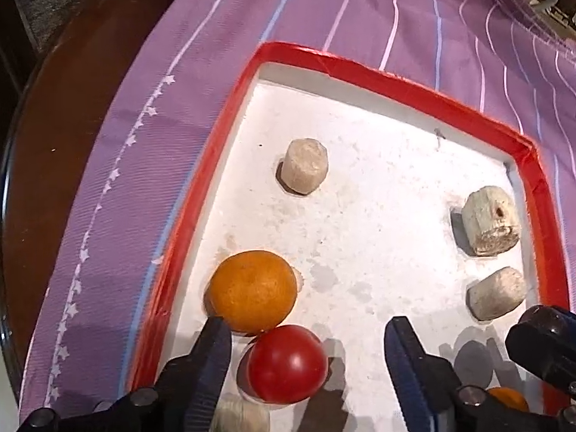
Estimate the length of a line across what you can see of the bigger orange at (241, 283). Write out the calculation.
True size ≈ 3.4 cm
Edges: (216, 268), (289, 313)
Size in pixels = √((289 - 216)² + (313 - 268)²) = 86 px
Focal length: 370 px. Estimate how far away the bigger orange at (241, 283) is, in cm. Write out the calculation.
Depth = focal length · true size / size in pixels = 370 · 3.4 / 86 = 14.6 cm
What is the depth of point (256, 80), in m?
0.209
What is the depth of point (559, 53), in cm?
38.9
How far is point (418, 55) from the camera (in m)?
0.247
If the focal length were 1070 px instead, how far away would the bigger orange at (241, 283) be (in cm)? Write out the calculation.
Depth = focal length · true size / size in pixels = 1070 · 3.4 / 86 = 42.3 cm
